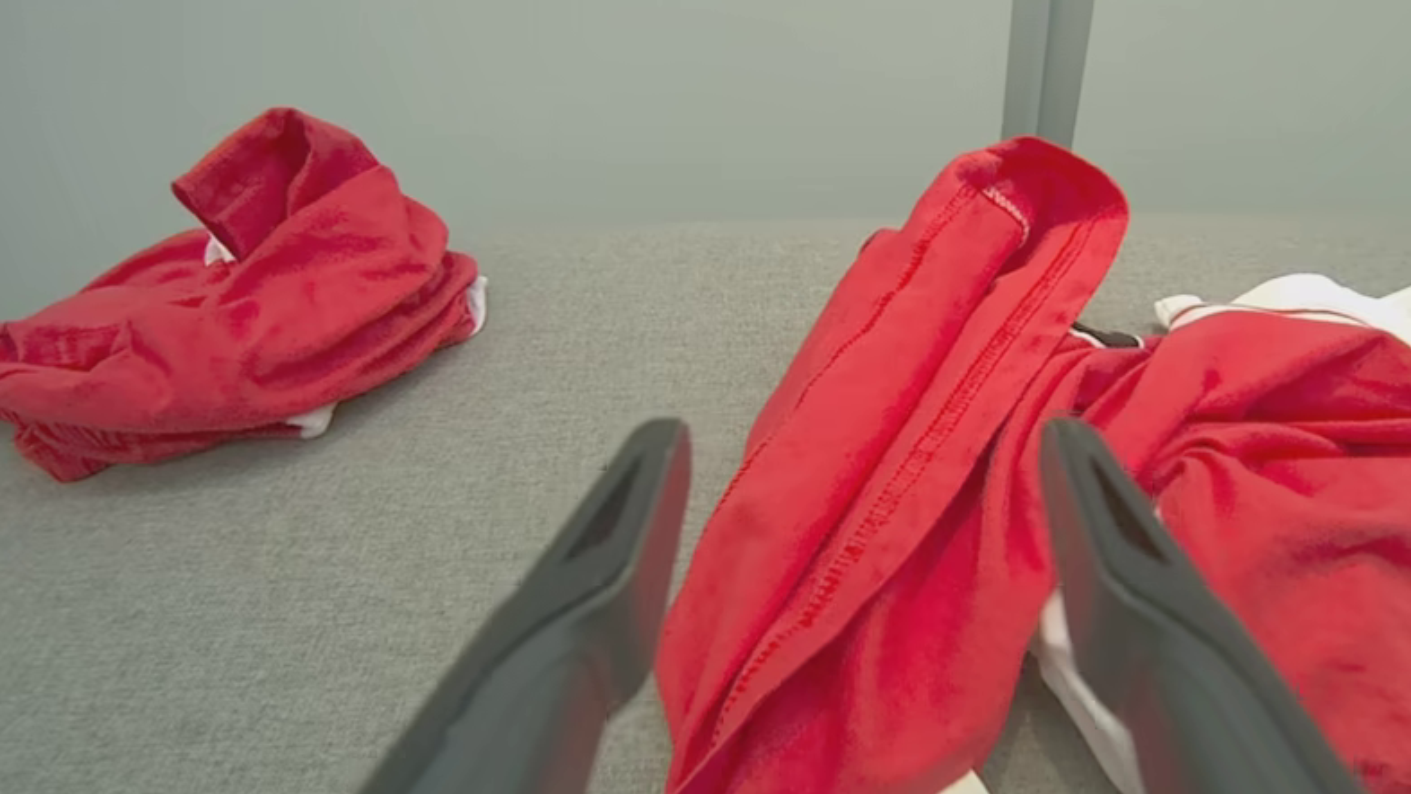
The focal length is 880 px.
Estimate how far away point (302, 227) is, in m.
0.307
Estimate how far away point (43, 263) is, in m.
0.717
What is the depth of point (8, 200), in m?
0.687
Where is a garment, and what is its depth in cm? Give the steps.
Position in the image: (298, 299)
Edge pixels: (51, 474), (402, 194)
Apparent span = √((402 − 51)² + (474 − 194)²) = 449 px
True span ≈ 14.8 cm
Depth = focal length × true span / apparent span = 880 × 14.8 / 449 = 29.0 cm
